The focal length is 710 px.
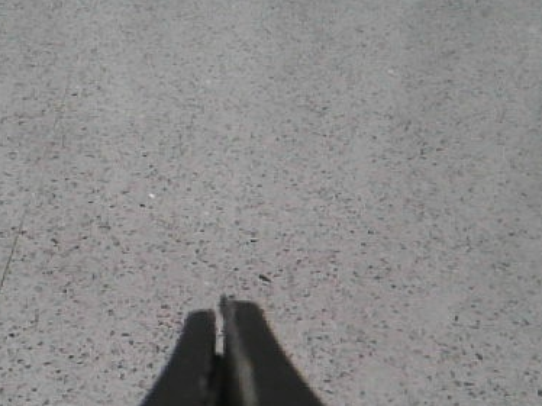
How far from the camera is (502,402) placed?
1.024 ft

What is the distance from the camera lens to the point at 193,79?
0.473 meters

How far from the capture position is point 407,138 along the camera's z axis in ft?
1.457

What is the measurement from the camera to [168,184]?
391 mm

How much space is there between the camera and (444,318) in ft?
1.121

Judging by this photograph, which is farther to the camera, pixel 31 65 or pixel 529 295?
pixel 31 65

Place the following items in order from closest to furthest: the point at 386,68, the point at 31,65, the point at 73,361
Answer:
the point at 73,361 < the point at 31,65 < the point at 386,68

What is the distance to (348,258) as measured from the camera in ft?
1.194

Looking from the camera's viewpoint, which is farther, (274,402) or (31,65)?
(31,65)

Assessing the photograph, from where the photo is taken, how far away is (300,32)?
0.533 metres

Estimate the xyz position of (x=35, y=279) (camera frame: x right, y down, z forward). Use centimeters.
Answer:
(-11.1, 3.6, 33.2)

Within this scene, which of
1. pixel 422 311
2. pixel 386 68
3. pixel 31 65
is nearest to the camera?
pixel 422 311

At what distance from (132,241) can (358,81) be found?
0.690 feet

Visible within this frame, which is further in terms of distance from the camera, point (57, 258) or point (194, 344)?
point (57, 258)

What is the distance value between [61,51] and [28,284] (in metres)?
0.215

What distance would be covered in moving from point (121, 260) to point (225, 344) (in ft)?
0.838

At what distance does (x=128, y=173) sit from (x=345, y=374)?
0.165 metres

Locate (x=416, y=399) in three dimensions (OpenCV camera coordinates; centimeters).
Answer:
(6.0, 8.1, 30.9)

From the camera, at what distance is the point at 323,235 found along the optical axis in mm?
374

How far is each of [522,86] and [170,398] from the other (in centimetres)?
46.5

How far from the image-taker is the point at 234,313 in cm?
11.1

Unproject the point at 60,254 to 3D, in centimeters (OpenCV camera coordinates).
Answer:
(-10.3, 2.5, 34.5)

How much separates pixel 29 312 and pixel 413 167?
0.754 ft
